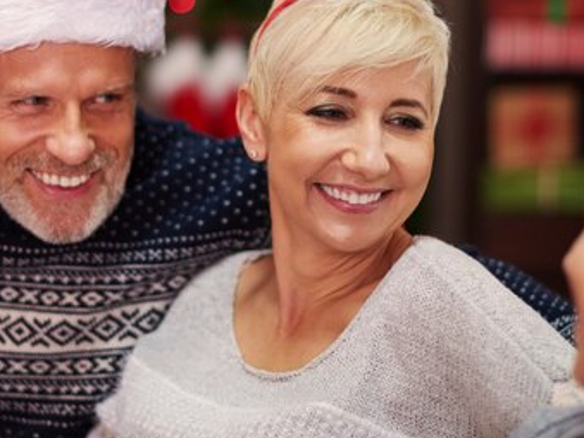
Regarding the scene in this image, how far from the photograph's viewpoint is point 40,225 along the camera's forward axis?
2072 mm

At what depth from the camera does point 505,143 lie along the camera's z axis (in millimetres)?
5514

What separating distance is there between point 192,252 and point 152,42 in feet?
1.30

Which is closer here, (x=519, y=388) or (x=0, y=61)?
(x=519, y=388)

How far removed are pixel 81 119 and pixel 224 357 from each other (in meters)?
0.51

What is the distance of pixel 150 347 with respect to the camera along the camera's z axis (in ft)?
6.43

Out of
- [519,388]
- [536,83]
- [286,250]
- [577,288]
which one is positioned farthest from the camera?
[536,83]

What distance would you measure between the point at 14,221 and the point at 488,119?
3.65 metres

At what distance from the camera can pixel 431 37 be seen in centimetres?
167

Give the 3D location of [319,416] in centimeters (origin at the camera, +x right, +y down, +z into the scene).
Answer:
(4, 26, 160)

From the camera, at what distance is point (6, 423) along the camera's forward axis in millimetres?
2127

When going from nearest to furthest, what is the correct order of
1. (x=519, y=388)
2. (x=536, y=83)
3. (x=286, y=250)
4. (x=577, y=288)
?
(x=577, y=288) < (x=519, y=388) < (x=286, y=250) < (x=536, y=83)

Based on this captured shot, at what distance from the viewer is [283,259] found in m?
1.82

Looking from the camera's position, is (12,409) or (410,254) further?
(12,409)

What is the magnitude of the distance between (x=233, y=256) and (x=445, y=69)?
557 mm

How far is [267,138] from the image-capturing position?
179 cm

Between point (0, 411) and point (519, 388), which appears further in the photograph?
point (0, 411)

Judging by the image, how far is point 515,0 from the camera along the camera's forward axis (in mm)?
5448

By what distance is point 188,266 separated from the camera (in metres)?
2.09

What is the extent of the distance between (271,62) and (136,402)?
1.84ft

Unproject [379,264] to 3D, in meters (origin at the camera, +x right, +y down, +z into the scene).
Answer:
(0.13, 0.07, 1.78)

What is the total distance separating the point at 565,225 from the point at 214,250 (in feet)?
12.6

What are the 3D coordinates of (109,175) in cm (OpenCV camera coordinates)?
(-32, -8, 210)
